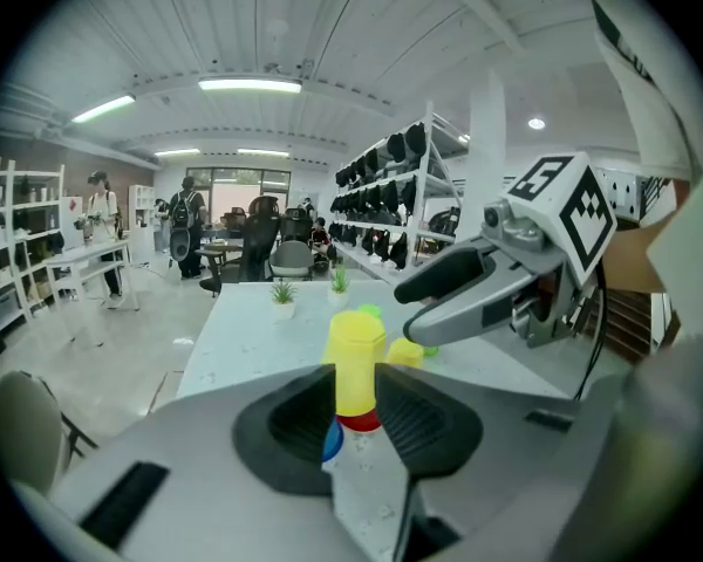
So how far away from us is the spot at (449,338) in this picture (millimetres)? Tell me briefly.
About 117 millimetres from the camera.
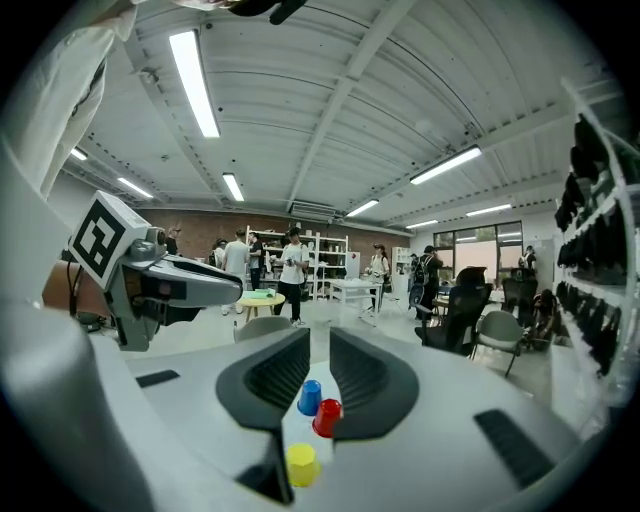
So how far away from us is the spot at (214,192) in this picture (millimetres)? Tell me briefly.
About 3084 millimetres from the camera.
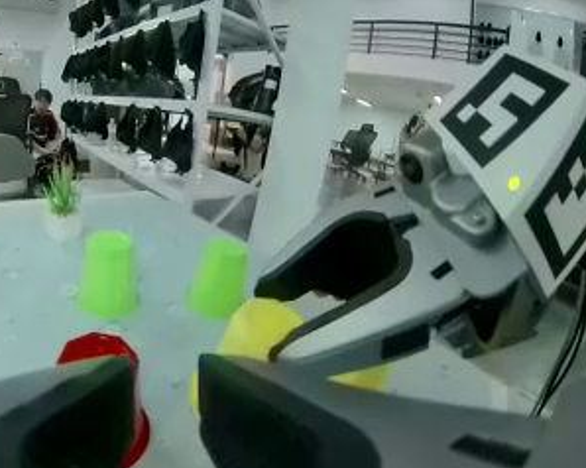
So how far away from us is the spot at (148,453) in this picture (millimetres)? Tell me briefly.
About 164 millimetres from the camera.
